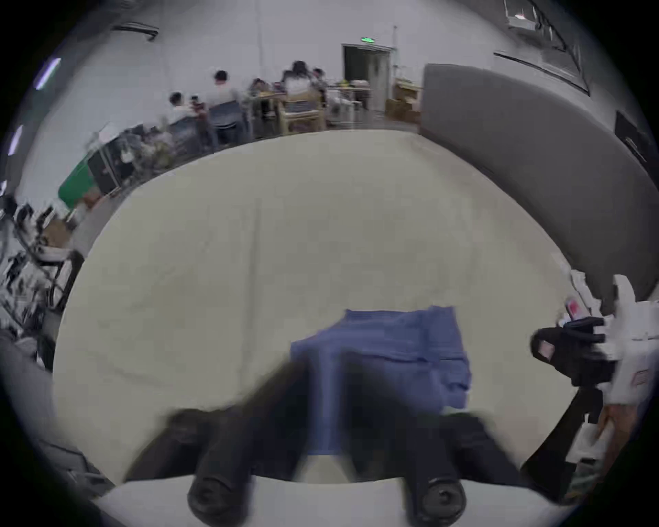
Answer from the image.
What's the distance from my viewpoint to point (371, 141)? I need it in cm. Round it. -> roughly 88 centimeters
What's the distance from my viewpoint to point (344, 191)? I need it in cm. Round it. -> roughly 54 centimeters
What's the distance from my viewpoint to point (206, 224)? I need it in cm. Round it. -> roughly 49 centimeters
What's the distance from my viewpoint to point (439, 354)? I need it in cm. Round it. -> roughly 23 centimeters
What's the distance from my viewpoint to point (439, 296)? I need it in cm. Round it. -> roughly 30 centimeters
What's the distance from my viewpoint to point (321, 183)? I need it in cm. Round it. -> roughly 58 centimeters
